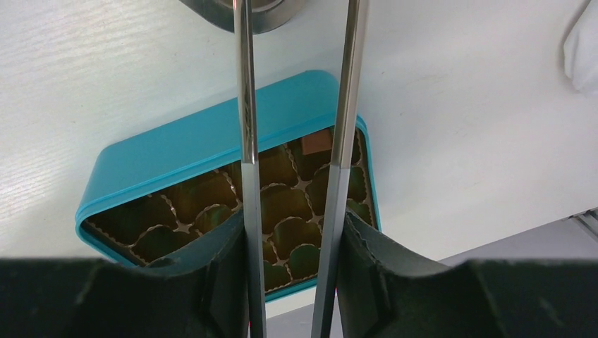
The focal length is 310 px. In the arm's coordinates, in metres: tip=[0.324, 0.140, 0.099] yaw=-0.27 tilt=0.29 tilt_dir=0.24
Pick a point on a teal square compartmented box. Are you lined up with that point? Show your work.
Teal square compartmented box: pixel (163, 158)
Spot straight below the gripper: (274, 143)
Error right in the picture: about -0.065 m
Error up in the picture: about -0.002 m
Picture right, in the arm's axes = (cos(yaw), sin(yaw)) = (cos(-0.27), sin(-0.27)) = (0.964, -0.267)
Picture up, in the arm's axes = (-sin(yaw), cos(yaw)) = (0.267, 0.964)
Move = error right * picture right + error up * picture up = -0.065 * (0.964, -0.267) + (-0.002) * (0.267, 0.964) = (-0.063, 0.015) m
Target = tip + move = (0.324, 0.140) + (-0.063, 0.015) = (0.261, 0.155) m
Length of the move = sqrt((-0.063)^2 + 0.015^2) = 0.065 m
Lined up (within 0.02 m)? 0.065 >= 0.02, so no
